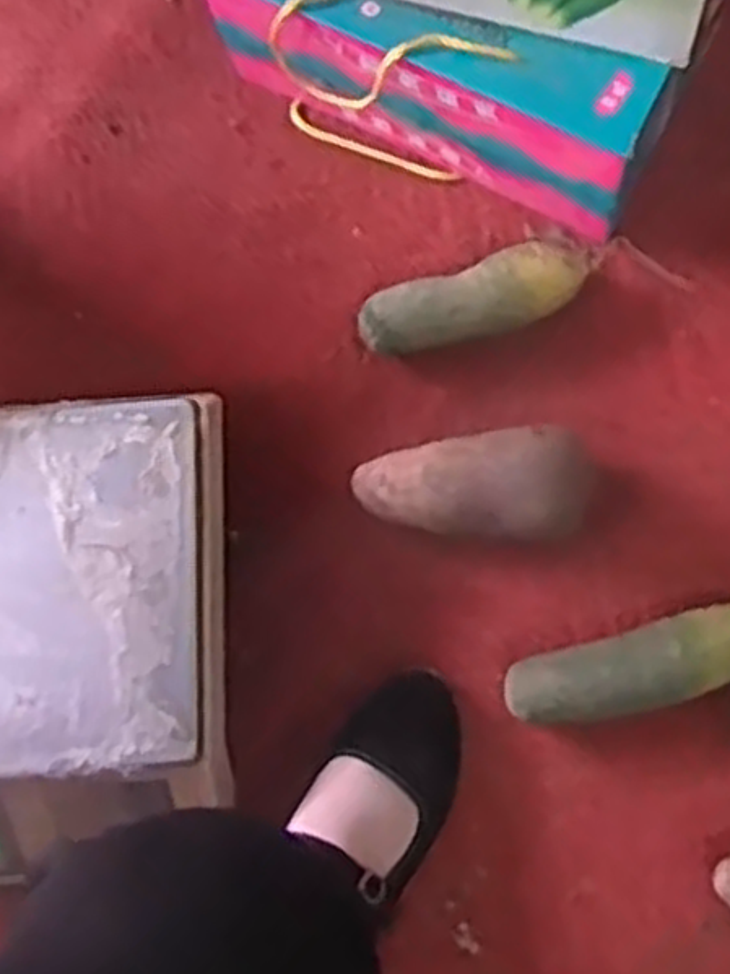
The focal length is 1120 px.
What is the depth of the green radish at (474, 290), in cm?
83.8
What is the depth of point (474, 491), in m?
0.753
